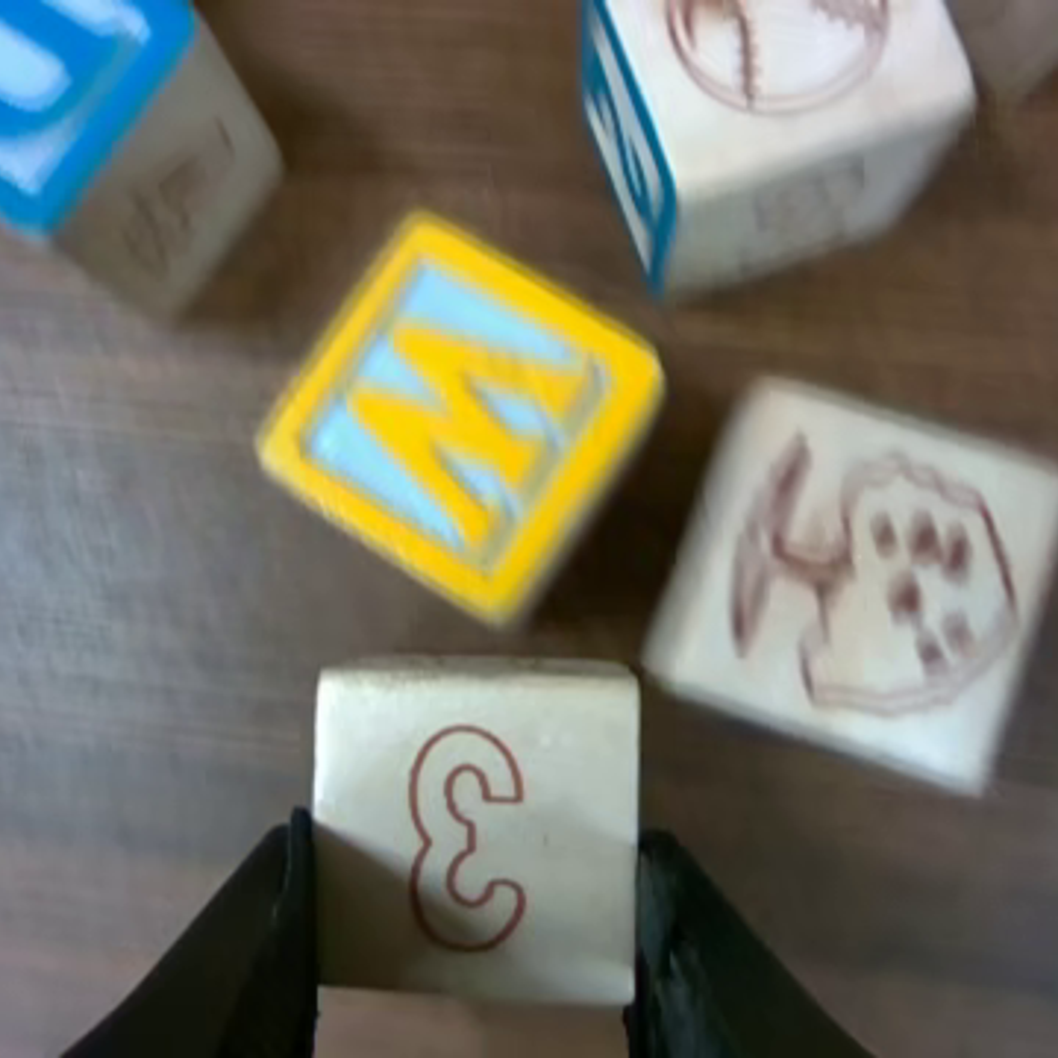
**2 cm: is the cube at (x=850, y=615) wider than that? (Y/N)**
Y

**What's the z-distance of the cube at (x=850, y=615) from the camera? Tell me briefly.**
It's 8.7 cm away.

